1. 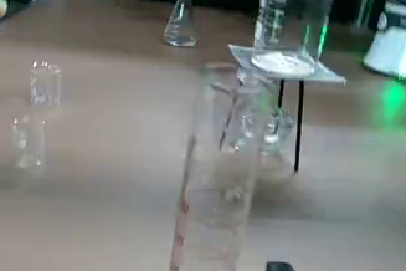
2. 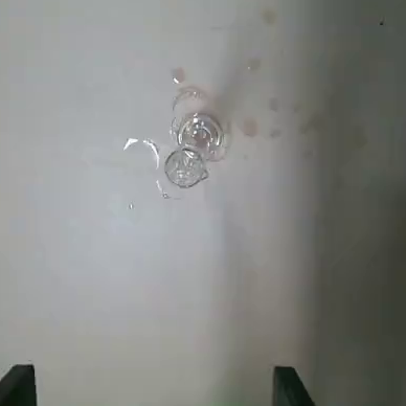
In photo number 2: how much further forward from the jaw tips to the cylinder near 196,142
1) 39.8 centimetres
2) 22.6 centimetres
1)
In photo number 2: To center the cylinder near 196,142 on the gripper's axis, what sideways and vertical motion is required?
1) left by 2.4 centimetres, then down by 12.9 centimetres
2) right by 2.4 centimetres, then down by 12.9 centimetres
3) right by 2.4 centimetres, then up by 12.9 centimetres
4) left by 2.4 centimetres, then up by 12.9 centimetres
3)
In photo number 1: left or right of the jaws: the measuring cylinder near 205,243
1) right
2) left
1)
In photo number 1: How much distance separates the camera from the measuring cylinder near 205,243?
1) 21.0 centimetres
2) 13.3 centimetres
1)
